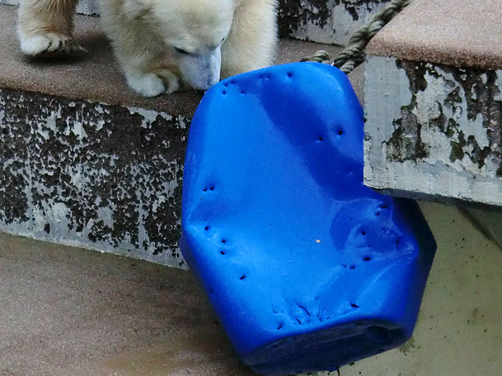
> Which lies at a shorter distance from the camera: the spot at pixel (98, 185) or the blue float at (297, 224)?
blue float at (297, 224)
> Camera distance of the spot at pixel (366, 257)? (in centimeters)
312
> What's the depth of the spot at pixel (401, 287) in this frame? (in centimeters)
310
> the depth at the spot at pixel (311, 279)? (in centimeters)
310
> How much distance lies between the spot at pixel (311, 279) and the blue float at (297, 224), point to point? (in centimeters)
13
